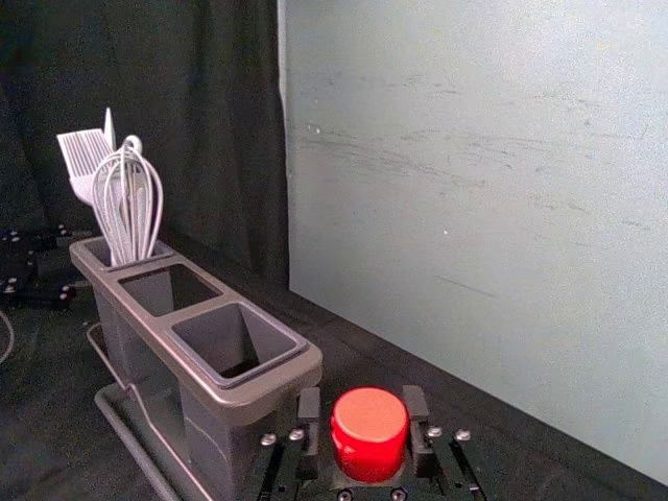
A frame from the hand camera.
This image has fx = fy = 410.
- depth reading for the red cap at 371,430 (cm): 13.4
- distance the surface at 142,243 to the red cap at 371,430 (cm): 23.8
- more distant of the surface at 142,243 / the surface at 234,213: surface at 234,213
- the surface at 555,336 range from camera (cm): 66.0
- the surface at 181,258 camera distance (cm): 30.7
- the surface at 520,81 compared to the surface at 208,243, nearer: surface at 520,81
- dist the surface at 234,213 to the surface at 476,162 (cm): 56.7
